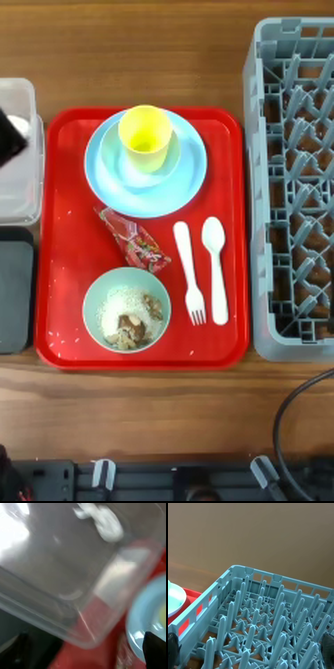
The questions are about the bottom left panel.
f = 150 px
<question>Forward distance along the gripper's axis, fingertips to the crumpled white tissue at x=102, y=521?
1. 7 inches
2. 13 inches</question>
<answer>1</answer>
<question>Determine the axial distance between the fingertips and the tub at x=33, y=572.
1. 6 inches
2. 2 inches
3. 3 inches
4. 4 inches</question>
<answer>1</answer>
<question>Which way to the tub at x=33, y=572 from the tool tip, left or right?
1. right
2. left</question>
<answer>2</answer>
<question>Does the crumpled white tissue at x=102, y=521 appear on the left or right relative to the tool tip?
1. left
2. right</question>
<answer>2</answer>
